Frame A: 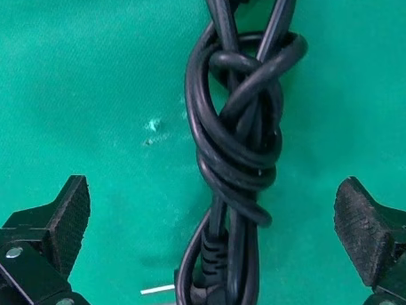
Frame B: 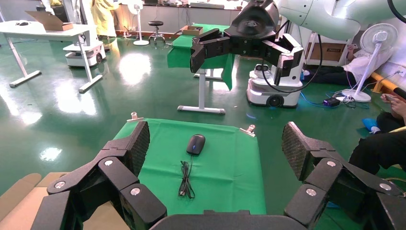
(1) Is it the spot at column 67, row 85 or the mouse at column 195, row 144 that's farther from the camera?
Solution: The spot at column 67, row 85, by depth.
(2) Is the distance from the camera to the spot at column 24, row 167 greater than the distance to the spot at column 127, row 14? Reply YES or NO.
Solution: NO
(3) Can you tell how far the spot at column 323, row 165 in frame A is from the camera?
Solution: 18.4 centimeters.
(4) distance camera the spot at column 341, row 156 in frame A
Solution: Roughly 18.3 centimeters from the viewpoint.
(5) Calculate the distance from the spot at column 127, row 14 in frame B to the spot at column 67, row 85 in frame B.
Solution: About 255.7 centimeters.
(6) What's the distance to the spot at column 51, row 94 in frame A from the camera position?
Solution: About 18.6 centimeters from the camera.
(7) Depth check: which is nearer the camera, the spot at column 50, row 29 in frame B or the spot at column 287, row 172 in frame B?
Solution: The spot at column 287, row 172 in frame B is in front.
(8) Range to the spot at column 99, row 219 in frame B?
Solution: Roughly 55.5 centimeters.
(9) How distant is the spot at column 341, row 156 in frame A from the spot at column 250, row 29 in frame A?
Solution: They're about 7.2 centimeters apart.
